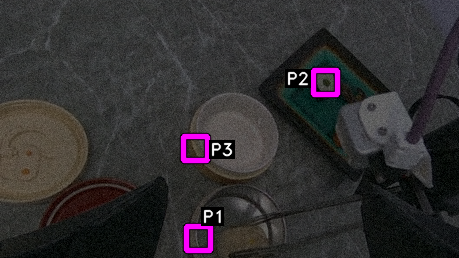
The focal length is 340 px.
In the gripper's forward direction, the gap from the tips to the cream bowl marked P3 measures 181 mm.
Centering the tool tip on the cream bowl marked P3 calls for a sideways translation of 95 mm left.
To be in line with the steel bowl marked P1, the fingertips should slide 87 mm left.
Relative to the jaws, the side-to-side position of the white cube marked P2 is 81 mm right.
